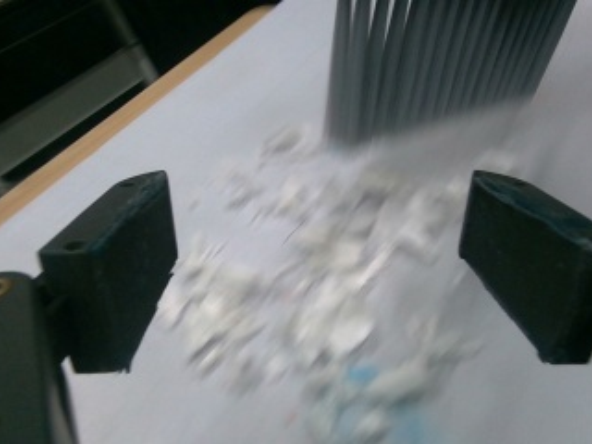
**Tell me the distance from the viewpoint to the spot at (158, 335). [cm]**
approx. 25.1cm

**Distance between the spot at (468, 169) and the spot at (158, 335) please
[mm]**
approx. 236mm

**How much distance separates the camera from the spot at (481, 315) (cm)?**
approx. 20.7cm

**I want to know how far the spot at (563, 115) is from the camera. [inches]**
approx. 11.6in

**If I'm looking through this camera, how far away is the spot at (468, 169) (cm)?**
approx. 28.1cm

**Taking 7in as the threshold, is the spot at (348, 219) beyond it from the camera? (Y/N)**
Y

